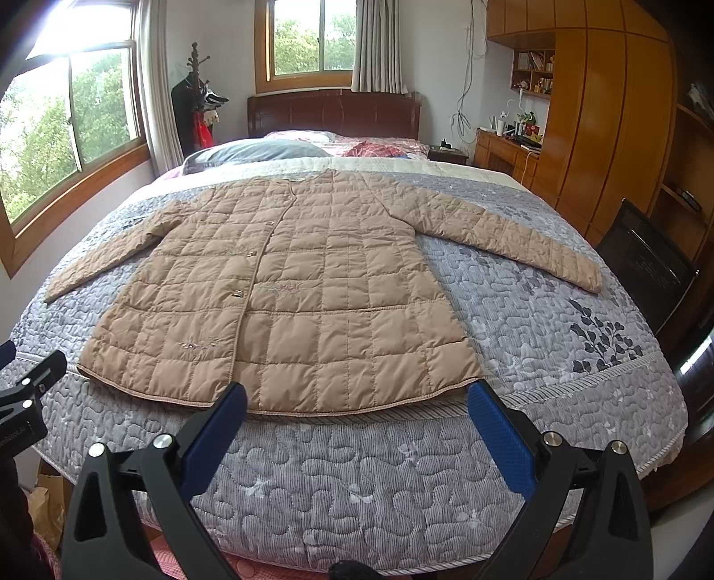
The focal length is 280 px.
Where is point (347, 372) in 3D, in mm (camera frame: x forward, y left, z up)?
(168, 6, -42)

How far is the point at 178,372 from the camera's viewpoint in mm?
165

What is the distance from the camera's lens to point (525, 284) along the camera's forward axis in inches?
13.58

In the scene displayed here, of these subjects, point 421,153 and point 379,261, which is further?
point 421,153

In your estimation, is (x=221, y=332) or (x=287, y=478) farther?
(x=221, y=332)

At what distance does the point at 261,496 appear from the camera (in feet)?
0.418

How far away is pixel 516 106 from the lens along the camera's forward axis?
83.60 inches

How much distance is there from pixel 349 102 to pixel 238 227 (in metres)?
2.684

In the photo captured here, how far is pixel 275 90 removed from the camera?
2121mm

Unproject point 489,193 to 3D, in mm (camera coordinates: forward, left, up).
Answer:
(646, -364, 305)

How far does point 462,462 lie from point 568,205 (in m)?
1.973

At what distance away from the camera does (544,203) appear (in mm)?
660

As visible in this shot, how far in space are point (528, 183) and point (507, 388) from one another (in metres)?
2.259

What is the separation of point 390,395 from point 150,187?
3.730ft

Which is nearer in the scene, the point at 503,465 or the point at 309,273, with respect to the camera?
the point at 503,465

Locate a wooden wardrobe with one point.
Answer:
[611, 133]

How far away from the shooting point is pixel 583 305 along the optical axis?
324mm

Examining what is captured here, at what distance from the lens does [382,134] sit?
2.422 m
